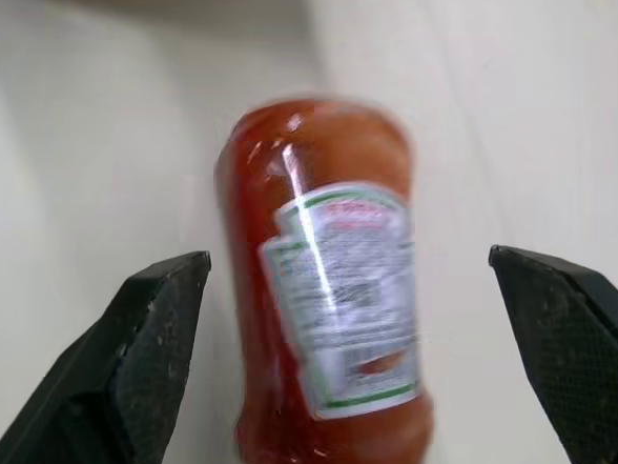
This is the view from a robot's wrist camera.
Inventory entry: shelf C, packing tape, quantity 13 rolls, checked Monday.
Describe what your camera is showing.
A blurry red sauce bottle with a pale, green-edged label lies on a light surface between your two dark gripper fingers.
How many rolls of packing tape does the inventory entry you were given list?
The entry lists 13 rolls of packing tape.
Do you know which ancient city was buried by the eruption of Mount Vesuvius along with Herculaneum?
Pompeii
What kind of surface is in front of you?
It is a plain, whitish surface.
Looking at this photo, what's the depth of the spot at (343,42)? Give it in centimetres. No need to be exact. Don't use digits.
Twenty centimetres.
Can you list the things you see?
A red sauce bottle and your black gripper fingers.
